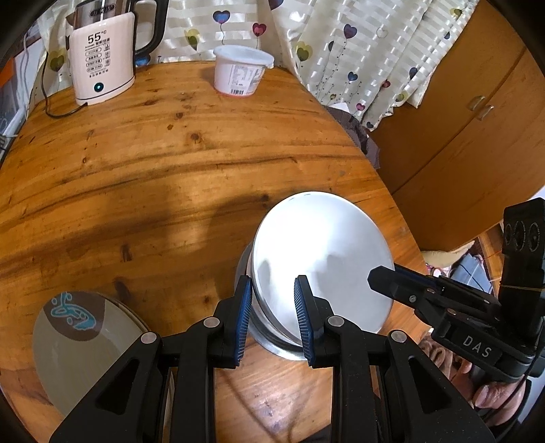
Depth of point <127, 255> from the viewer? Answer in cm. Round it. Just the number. 17
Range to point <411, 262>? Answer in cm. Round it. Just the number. 30
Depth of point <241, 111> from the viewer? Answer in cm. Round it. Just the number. 33
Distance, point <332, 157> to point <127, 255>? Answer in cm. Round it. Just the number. 34
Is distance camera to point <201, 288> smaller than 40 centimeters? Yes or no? Yes
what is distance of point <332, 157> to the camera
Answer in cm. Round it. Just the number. 34
